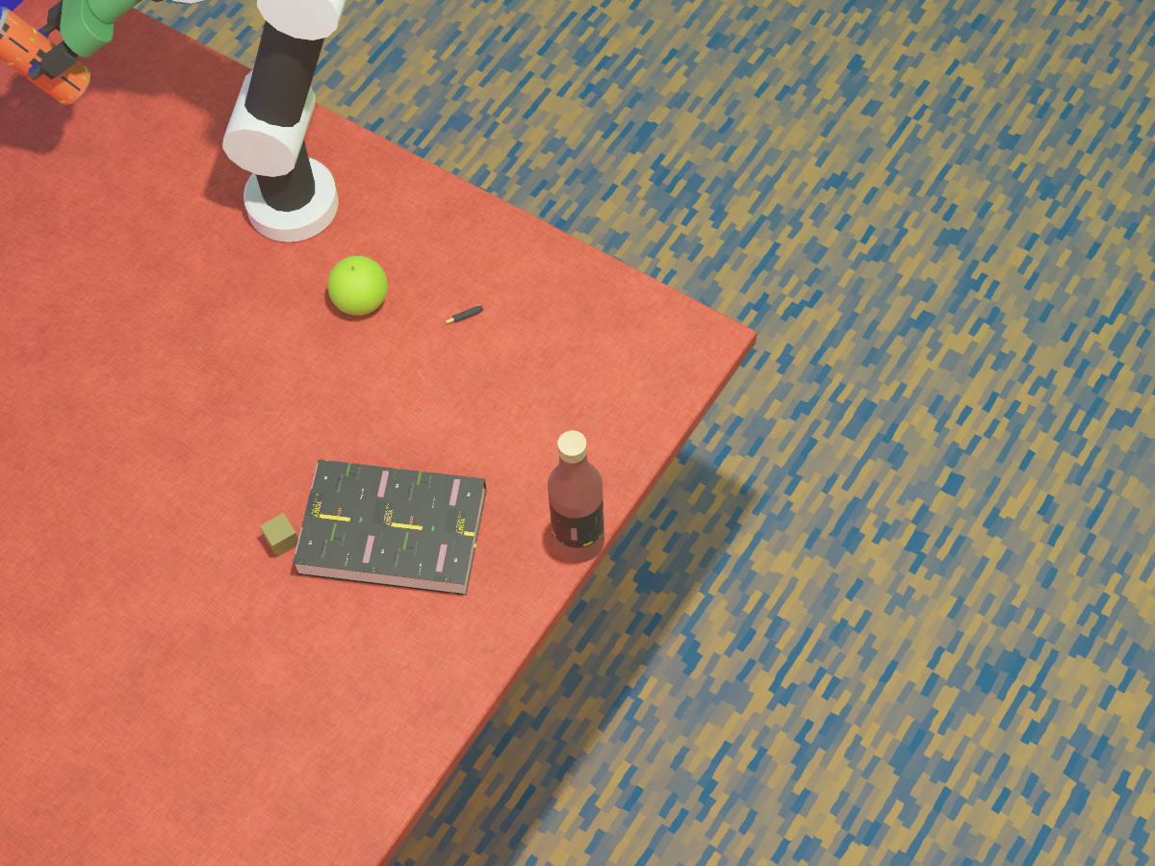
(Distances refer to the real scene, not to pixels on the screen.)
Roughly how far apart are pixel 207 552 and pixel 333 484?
6.54 inches

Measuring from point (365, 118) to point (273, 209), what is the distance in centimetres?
101.5

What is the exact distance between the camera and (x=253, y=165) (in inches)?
86.05

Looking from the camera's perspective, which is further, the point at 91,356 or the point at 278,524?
the point at 91,356

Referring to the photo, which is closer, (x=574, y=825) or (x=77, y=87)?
(x=77, y=87)

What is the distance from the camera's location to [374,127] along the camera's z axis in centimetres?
325.3

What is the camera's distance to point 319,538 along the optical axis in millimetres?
2064

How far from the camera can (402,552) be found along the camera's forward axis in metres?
2.052

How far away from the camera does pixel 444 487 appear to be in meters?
2.092

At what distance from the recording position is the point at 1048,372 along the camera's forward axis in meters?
2.960

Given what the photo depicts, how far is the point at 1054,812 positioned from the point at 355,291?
1267mm

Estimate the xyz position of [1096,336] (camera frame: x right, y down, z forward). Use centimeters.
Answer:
(86.2, -16.1, 299.2)

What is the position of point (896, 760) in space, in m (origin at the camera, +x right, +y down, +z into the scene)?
(0.468, 0.481, 2.647)

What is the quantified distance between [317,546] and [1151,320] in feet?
5.251

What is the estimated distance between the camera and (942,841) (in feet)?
8.486

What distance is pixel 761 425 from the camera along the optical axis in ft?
9.608

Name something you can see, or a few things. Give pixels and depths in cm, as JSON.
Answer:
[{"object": "bottle", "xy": [576, 501], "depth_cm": 194.6}, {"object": "cube", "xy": [279, 534], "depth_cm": 206.8}]

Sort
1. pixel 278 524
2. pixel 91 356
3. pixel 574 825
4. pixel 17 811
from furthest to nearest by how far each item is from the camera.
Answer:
pixel 574 825, pixel 91 356, pixel 278 524, pixel 17 811
